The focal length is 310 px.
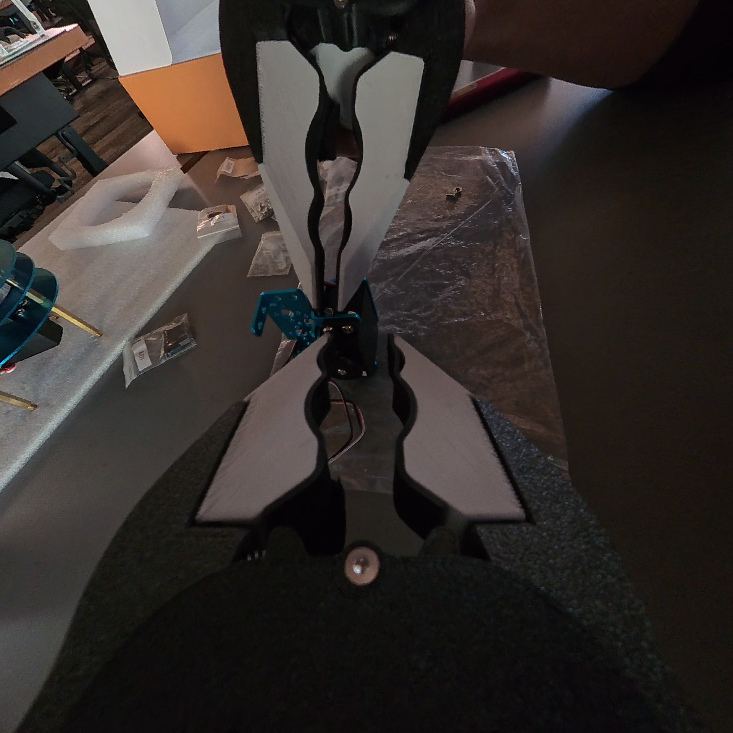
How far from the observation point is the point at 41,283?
23.8cm

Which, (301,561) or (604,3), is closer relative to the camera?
(301,561)

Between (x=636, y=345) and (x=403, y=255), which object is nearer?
(x=636, y=345)

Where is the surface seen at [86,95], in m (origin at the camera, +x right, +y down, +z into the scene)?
(-3.212, -3.111, 3.527)

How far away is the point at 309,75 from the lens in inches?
4.70

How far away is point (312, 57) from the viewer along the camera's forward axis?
5.20 inches

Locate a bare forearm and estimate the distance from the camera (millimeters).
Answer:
(594,39), 232 millimeters

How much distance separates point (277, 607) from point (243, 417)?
0.167ft

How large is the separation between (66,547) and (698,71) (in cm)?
57.5

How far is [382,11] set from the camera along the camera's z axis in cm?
11.1

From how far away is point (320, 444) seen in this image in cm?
7.9

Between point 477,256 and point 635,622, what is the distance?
0.22 m

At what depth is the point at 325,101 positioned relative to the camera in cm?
12.4

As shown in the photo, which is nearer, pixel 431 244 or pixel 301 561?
pixel 301 561

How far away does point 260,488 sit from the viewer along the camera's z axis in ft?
0.22

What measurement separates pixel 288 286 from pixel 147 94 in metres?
0.34

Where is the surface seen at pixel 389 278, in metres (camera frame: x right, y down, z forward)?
(0.017, -0.067, 0.234)

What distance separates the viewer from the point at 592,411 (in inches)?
6.33
